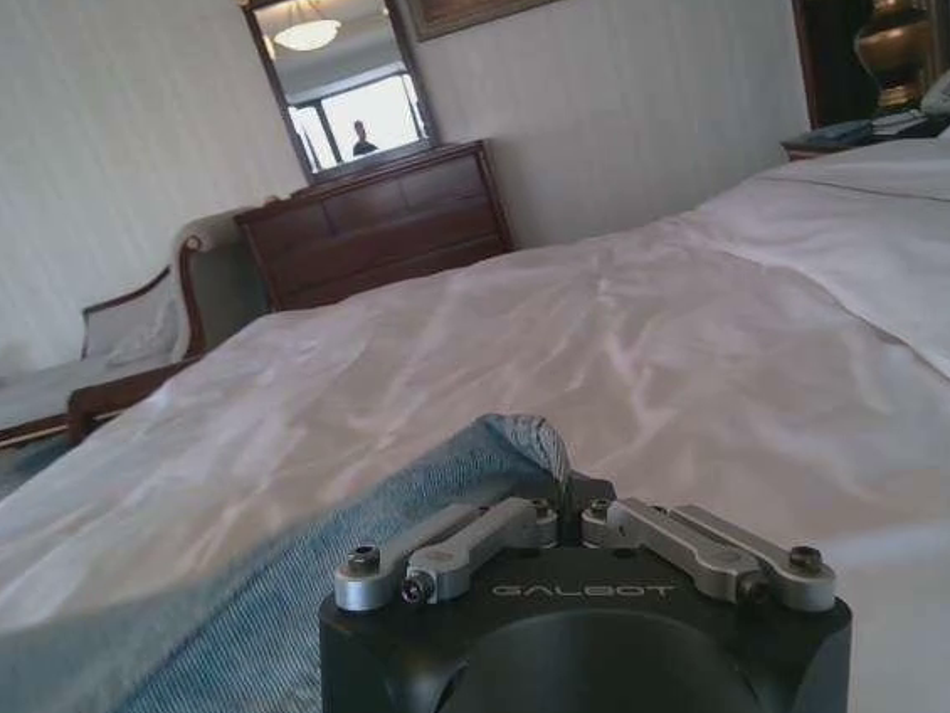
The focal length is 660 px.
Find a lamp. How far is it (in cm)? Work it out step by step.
Position in the image: (310, 31)
Edges: (290, 20), (331, 40)
Size in pixels = √((331 − 290)² + (40 − 20)²) = 46 px
Actual size ≈ 20.6 cm
Depth = focal length × actual size ÷ size in pixels = 660 × 20.6 ÷ 46 = 295.6 cm
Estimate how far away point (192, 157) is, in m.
3.272
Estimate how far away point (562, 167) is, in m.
3.297
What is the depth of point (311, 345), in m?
1.175
